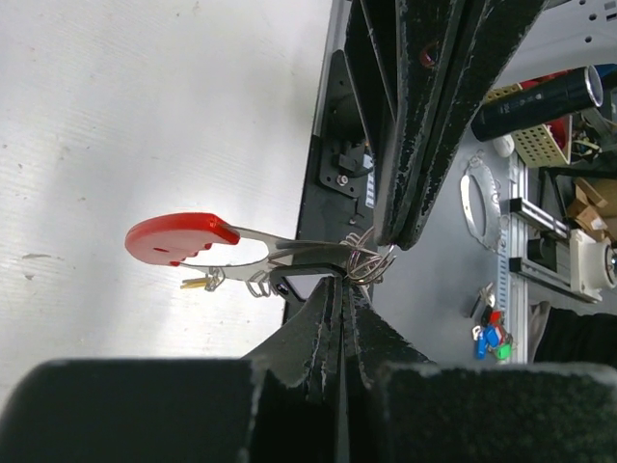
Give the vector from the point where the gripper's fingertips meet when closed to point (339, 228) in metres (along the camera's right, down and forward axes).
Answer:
(0.028, -0.024, 0.383)

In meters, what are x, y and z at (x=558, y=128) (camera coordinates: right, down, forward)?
(0.542, -0.223, 0.857)

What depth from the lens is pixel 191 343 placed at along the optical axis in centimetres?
40.2

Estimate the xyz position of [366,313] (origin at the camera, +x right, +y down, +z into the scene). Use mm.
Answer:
(15, 21, 106)

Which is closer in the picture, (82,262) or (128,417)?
(128,417)

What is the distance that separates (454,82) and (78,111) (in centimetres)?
35.9

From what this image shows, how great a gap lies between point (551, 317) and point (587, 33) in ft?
2.70

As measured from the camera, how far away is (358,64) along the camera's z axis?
14.8 cm

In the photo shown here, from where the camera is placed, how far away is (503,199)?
802 millimetres

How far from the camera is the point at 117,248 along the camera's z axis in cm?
37.5

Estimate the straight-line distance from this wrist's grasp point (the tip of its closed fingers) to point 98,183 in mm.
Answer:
300

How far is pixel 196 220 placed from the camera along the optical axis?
0.492 ft

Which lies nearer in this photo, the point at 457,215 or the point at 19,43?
the point at 19,43

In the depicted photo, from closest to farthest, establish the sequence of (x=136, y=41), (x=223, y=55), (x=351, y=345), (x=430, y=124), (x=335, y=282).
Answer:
1. (x=351, y=345)
2. (x=430, y=124)
3. (x=335, y=282)
4. (x=136, y=41)
5. (x=223, y=55)

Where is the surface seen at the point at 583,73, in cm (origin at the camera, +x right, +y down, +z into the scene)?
(42.6, -24.5, 60.7)

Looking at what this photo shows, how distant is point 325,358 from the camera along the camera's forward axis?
0.261 ft

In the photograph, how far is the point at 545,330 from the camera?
962mm

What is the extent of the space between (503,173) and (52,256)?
2.532ft

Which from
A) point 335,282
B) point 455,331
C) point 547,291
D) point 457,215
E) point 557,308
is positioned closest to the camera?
point 335,282

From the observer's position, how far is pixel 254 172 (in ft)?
1.53

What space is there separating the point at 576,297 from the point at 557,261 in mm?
118

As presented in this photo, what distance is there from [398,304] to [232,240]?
464 mm

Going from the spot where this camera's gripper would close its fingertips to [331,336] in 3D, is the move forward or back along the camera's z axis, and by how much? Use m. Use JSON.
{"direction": "back", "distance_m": 0.056}

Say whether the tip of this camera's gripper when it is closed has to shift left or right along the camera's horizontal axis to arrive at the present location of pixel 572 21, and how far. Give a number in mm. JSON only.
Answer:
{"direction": "right", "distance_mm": 227}

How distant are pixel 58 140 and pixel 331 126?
0.30m

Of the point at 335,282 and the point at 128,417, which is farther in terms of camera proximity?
the point at 335,282

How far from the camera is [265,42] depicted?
1.641 ft
